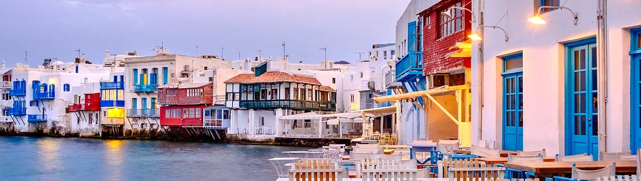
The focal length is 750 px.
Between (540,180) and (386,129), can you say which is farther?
(386,129)

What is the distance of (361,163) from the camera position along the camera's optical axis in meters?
8.04

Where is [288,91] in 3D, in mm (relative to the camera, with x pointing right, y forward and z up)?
(-2504, 58747, -113)

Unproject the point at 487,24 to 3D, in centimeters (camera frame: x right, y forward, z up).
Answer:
(332, 1500, 132)

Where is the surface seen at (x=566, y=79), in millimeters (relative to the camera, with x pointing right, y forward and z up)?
(3942, 12077, 182)

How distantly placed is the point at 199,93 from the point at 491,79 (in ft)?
162

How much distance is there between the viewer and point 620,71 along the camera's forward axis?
10.2 m

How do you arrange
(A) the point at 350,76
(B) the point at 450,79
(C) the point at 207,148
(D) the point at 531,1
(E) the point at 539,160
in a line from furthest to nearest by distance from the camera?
(A) the point at 350,76
(C) the point at 207,148
(B) the point at 450,79
(D) the point at 531,1
(E) the point at 539,160

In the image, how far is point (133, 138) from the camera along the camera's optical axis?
68.6 meters

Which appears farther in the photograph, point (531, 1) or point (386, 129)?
point (386, 129)

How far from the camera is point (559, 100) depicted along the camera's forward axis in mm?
12095

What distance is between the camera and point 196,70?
67.2 meters

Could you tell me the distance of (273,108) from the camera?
58.4 m

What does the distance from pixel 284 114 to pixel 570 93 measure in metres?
46.9

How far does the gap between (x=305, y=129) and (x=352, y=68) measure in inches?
419

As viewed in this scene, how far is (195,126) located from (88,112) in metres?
16.6

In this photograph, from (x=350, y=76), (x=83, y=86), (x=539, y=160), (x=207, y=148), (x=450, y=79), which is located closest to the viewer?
(x=539, y=160)

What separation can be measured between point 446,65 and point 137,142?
4766 cm

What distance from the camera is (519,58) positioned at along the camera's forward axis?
13871 mm

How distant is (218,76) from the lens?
204ft

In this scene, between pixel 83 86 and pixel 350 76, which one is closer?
pixel 350 76

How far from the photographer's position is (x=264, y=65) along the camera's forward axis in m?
64.6

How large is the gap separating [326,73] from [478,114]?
47.7 metres
